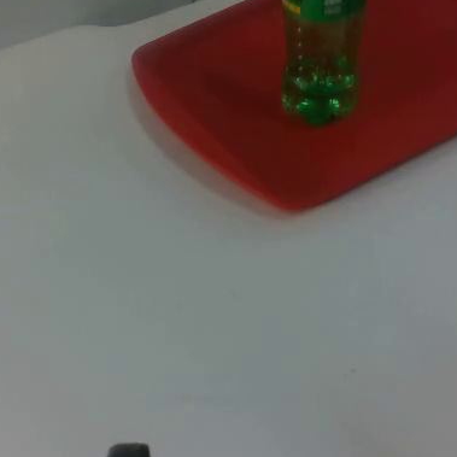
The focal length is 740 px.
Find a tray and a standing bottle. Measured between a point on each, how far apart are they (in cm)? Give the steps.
Tray: pixel (226, 121), depth ≈ 61.6 cm
Standing bottle: pixel (322, 62), depth ≈ 56.3 cm
Difference across the image ≈ 7.6 cm
Depth difference = 61.6 - 56.3 = 5.3 cm
Distance = √(difference across the image² + depth difference²) = √(7.6² + 5.3²) = 9.3 cm
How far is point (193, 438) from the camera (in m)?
0.440
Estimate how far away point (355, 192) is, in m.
0.557
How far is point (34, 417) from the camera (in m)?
0.461
